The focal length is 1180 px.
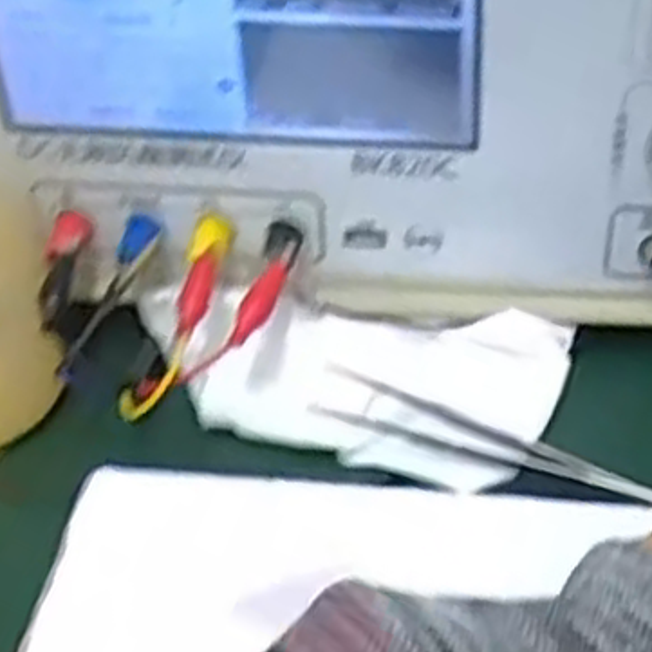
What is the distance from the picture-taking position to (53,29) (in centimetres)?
38.9

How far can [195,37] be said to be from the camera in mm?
381

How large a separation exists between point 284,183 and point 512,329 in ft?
0.309

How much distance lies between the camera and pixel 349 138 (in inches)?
15.61

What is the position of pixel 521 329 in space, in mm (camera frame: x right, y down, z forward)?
(69, 1, 412)

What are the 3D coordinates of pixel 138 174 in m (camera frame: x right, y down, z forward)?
(-0.064, -0.052, 0.416)

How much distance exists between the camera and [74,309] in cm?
44.4

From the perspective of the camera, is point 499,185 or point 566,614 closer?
point 566,614

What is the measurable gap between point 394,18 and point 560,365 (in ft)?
0.433

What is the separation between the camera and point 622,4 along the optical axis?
36.5 centimetres

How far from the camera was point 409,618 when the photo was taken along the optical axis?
0.760 ft

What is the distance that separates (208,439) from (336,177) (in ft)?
0.325

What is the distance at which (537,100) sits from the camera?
411 mm

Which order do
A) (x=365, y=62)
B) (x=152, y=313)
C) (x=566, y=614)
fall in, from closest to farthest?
(x=566, y=614) → (x=365, y=62) → (x=152, y=313)

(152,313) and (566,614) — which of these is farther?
(152,313)

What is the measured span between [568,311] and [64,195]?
18.2 cm

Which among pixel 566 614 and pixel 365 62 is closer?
pixel 566 614

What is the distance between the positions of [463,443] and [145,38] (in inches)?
6.50

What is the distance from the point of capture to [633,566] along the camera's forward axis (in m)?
0.277

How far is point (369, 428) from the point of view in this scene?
15.40 inches

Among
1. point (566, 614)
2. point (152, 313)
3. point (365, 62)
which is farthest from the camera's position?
point (152, 313)

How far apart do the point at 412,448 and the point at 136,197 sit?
0.131 meters

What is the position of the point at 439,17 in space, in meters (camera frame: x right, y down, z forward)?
(0.035, -0.096, 0.365)
